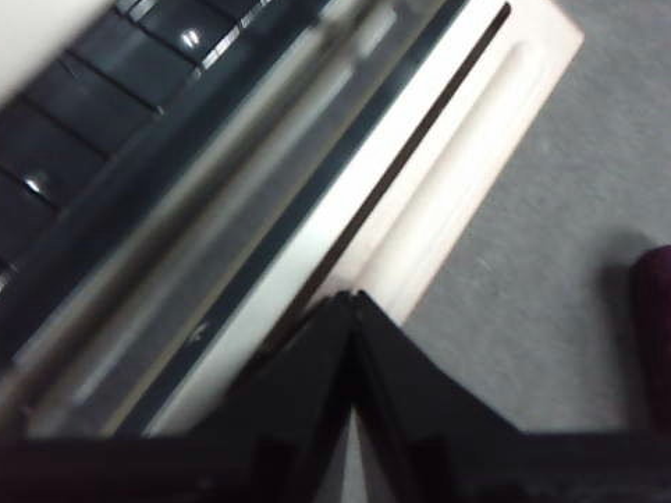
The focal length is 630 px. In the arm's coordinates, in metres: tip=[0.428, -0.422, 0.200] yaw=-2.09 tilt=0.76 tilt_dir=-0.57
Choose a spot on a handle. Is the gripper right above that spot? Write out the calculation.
Handle: at (479, 142)
Where the gripper would land: (336, 402)
Gap right in the image ≈ 0.033 m
Gap up in the image ≈ 0.051 m
Image right, in the arm's axes = (cos(yaw), sin(yaw)) = (cos(-2.09), sin(-2.09)) = (-0.496, -0.868)
Image up, in the arm's axes = (-sin(yaw), cos(yaw)) = (0.868, -0.496)
Move = gap right × image right + gap up × image up = 0.033 × (-0.496, -0.868) + 0.051 × (0.868, -0.496) = (0.028, -0.054) m
Target = tip + move = (0.428, -0.422) + (0.028, -0.054) = (0.456, -0.476) m
Distance to move = √(0.028² + (-0.054)²) = 0.061 m
Lined up (within 0.02 m)? 0.061 ≥ 0.02, so no
